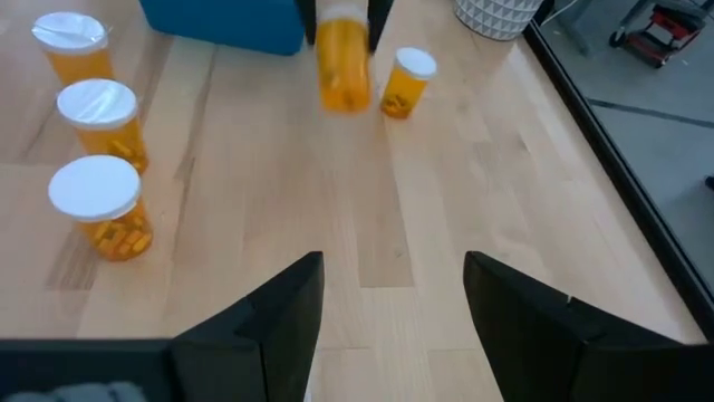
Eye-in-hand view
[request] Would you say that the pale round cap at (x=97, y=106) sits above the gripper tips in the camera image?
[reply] Yes.
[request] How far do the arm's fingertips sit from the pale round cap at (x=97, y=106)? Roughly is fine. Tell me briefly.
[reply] approx 0.24 m
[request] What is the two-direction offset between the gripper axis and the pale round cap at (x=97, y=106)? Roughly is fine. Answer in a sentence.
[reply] Move 0.19 m left and 0.03 m up.
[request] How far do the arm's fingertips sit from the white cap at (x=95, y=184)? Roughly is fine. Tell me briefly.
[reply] approx 0.19 m
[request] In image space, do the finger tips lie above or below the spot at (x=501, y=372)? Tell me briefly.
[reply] The finger tips appear above the spot at (x=501, y=372) in the photo.
